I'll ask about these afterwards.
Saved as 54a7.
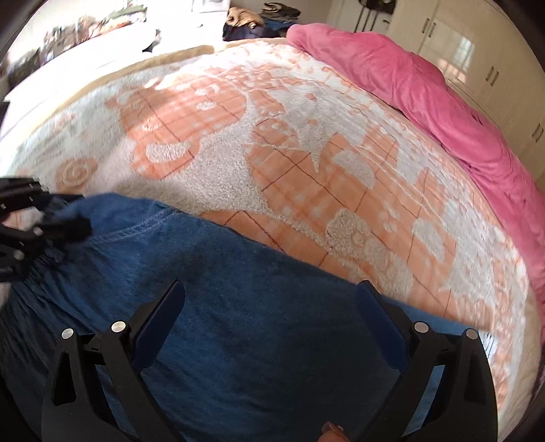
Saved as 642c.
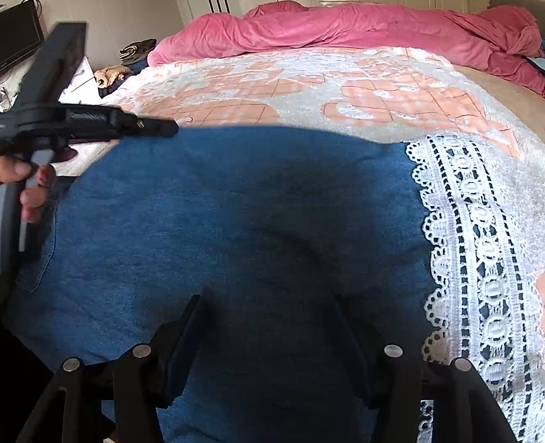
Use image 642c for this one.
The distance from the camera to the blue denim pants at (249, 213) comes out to 6 inches.
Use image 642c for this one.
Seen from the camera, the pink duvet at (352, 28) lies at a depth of 23 inches.
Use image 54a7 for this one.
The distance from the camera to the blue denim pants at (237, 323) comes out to 4 inches.
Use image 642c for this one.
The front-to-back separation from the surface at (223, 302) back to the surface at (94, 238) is 2 inches.
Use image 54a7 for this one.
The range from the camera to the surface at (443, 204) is 10 inches.
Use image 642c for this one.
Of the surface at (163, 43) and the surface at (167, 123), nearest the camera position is the surface at (167, 123).
